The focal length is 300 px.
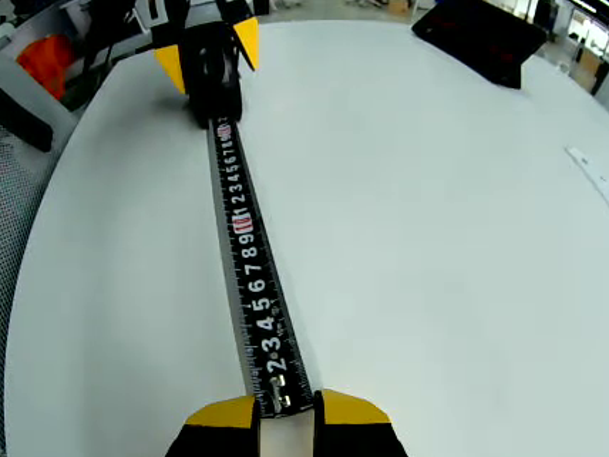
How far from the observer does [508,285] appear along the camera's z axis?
0.158 metres

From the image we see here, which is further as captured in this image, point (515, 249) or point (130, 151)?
point (130, 151)

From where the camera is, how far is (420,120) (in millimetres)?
258

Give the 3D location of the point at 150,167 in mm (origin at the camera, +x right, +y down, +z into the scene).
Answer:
(-125, -52, 220)

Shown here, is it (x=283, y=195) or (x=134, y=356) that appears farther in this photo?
(x=283, y=195)

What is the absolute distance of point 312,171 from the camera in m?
0.211

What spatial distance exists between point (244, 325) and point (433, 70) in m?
0.389

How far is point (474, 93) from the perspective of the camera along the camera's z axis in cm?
31.1

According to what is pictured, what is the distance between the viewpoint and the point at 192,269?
16.3cm

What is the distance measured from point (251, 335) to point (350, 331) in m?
0.049

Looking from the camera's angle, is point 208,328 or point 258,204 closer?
point 208,328

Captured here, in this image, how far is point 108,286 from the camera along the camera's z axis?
154 mm

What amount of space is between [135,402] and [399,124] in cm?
28.1

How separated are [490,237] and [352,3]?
4.143 metres

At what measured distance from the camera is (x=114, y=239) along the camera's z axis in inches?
6.90

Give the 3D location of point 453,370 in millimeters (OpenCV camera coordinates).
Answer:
(77, 71, 129)

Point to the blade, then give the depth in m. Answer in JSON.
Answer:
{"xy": [252, 284], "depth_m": 0.148}

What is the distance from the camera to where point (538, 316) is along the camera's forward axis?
0.144 metres
